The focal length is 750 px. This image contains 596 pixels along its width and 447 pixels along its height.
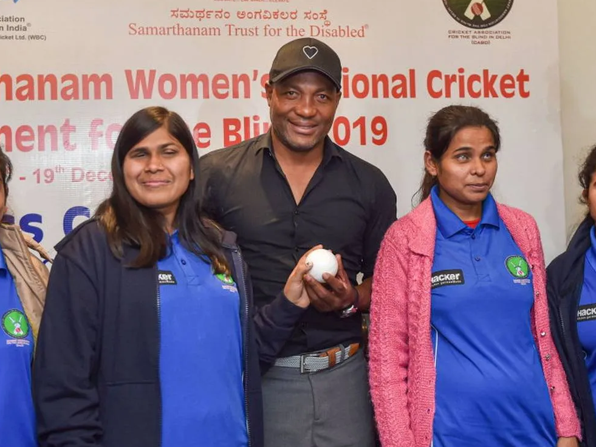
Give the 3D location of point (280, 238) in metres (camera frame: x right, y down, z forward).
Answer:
(-0.06, 0.05, 2.57)

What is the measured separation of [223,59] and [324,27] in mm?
507

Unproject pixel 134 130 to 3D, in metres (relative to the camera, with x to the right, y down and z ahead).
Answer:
(-0.46, -0.26, 2.11)

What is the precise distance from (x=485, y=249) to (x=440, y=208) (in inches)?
7.7

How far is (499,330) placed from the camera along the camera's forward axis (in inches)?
90.2

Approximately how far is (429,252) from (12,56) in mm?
2156

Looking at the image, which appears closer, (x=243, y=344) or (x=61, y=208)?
(x=243, y=344)

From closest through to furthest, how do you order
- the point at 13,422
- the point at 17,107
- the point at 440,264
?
1. the point at 13,422
2. the point at 440,264
3. the point at 17,107

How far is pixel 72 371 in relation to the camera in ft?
6.19

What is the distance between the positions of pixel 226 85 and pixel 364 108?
673 millimetres

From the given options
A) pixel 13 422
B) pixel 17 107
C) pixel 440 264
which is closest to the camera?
pixel 13 422

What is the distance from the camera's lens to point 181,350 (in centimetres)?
197

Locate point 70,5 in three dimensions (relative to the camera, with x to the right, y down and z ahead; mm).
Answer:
(-1042, -1002, 3405)

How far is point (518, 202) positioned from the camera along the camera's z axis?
3.72m

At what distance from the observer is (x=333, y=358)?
2549mm

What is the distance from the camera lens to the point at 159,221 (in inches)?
84.7

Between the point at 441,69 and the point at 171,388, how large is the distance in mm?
2333

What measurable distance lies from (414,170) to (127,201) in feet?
6.08

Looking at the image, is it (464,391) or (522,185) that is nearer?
(464,391)

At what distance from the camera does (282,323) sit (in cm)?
230

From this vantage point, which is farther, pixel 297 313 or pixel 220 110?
pixel 220 110

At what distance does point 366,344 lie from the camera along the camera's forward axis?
3234mm

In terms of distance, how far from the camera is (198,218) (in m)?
2.23
